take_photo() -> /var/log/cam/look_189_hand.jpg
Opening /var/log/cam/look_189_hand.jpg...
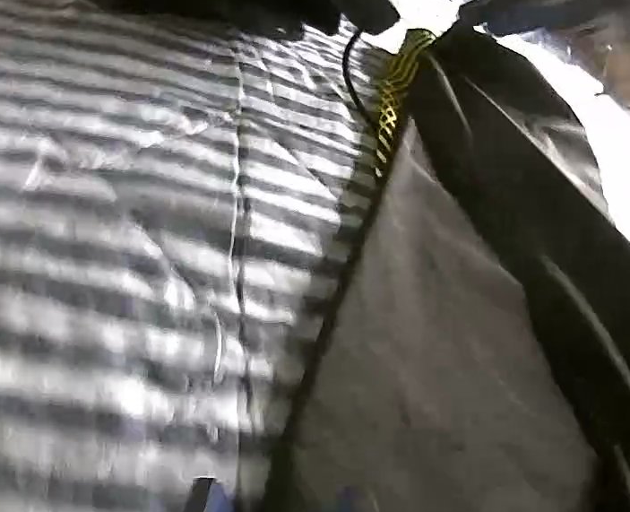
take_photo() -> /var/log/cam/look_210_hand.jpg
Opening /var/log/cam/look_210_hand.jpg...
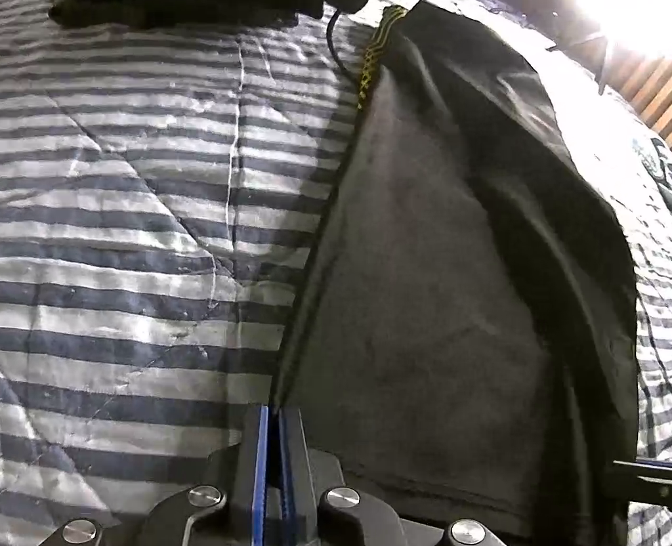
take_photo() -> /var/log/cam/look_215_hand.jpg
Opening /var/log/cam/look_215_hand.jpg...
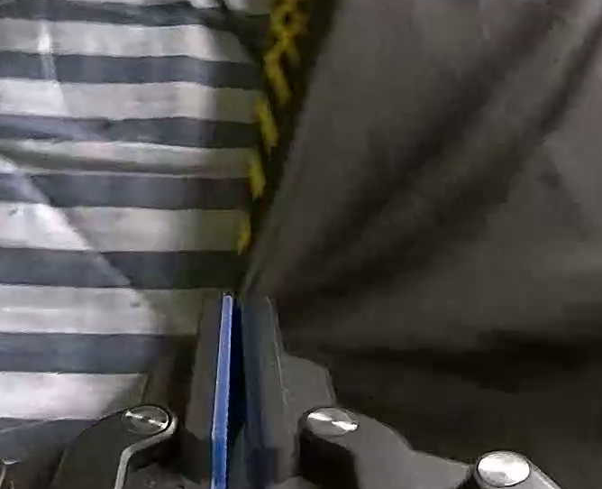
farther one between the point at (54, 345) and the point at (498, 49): the point at (498, 49)
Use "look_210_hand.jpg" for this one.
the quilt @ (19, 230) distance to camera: 6 inches
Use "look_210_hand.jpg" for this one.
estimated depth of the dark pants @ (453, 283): 8 inches
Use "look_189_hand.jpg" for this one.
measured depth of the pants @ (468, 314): 10 inches
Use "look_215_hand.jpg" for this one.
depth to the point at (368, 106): 6 inches
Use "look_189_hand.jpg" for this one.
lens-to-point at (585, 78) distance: 37 inches
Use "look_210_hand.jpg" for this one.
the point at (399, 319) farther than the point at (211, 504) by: 4 inches
